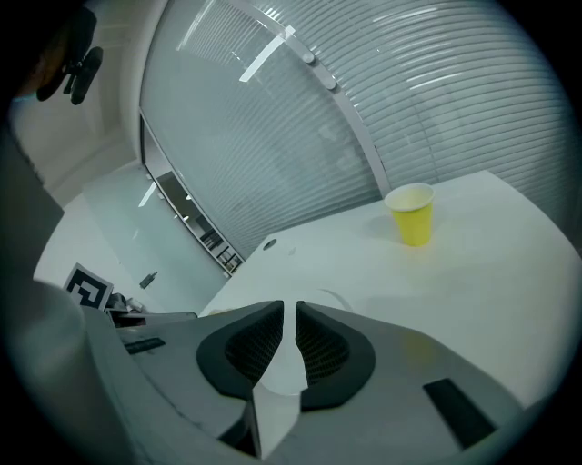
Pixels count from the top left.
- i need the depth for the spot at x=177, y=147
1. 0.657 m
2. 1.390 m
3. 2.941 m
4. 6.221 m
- 1.
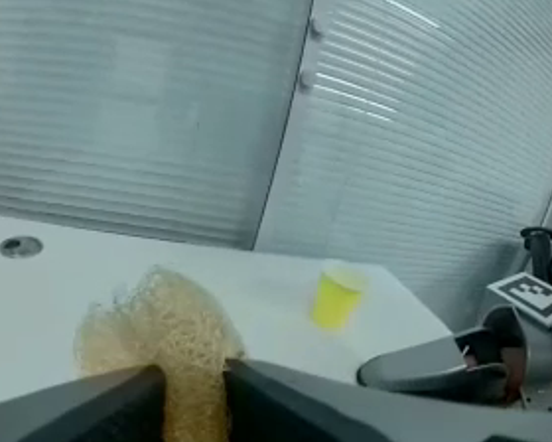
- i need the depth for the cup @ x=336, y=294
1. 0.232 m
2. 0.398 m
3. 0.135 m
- 2.
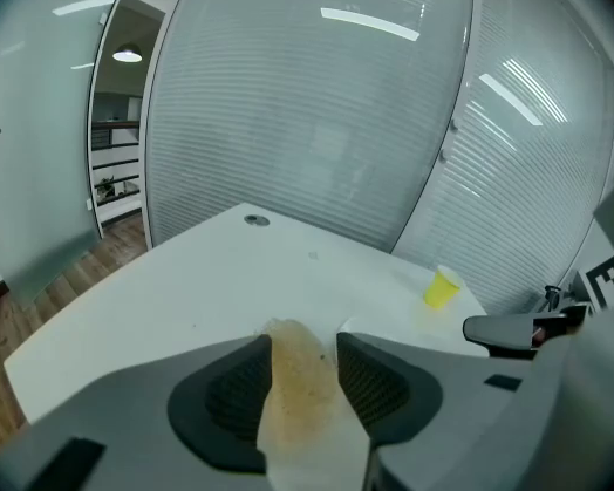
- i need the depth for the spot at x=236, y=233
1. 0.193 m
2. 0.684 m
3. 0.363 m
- 3.
